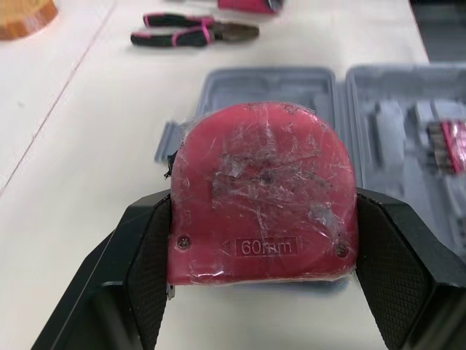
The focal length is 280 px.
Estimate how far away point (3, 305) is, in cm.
20.9
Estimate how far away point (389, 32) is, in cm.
31.2
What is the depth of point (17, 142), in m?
0.307
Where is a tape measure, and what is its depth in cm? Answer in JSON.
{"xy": [266, 193], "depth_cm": 8.5}
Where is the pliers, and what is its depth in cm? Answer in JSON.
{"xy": [195, 33], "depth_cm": 32.8}
